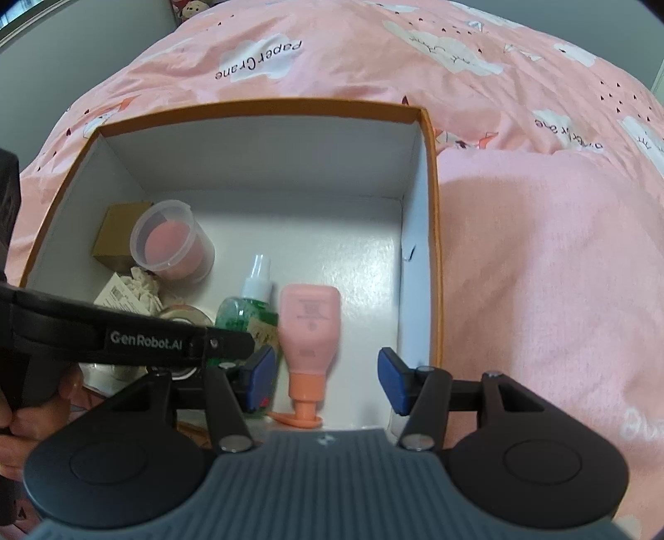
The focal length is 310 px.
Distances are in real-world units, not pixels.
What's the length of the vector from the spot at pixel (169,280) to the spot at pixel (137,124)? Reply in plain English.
14.5 centimetres or so.
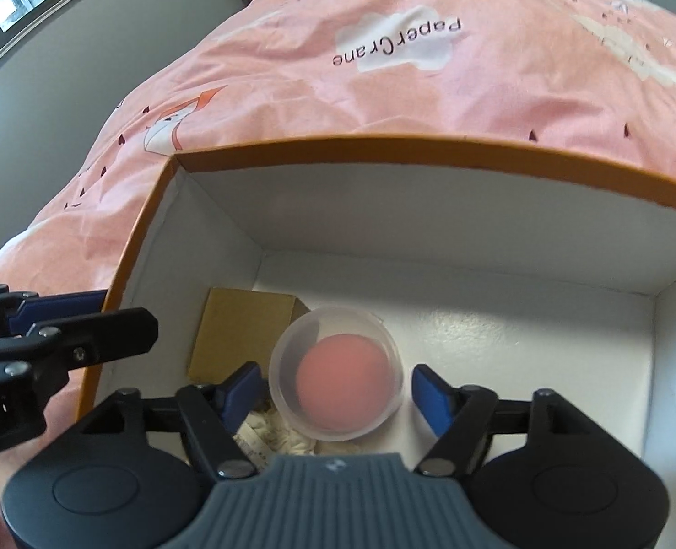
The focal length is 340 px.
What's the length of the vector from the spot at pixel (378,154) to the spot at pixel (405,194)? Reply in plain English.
2.7 centimetres or so.
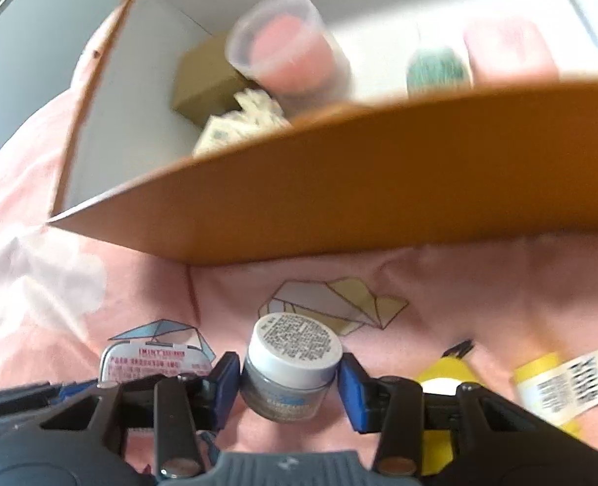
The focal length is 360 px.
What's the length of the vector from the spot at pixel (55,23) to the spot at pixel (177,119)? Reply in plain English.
152.8 centimetres or so.
